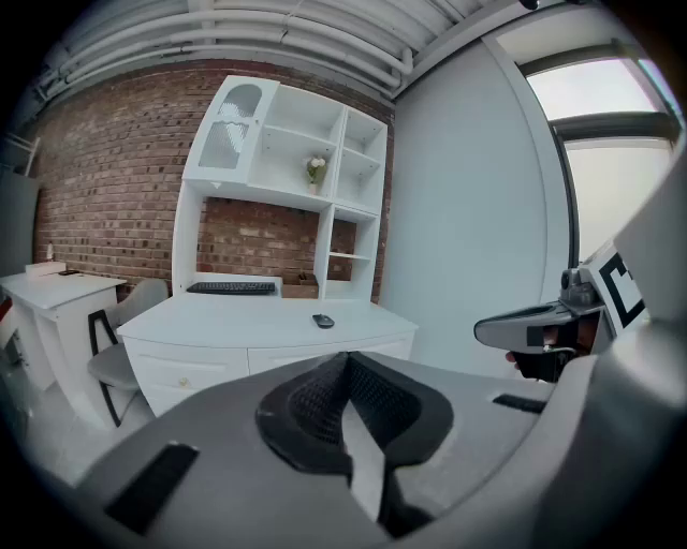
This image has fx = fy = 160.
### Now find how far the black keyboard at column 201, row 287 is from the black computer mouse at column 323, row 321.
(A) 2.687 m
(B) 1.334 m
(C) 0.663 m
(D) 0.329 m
C

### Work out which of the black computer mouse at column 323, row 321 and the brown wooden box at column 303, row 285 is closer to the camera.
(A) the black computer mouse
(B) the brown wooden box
A

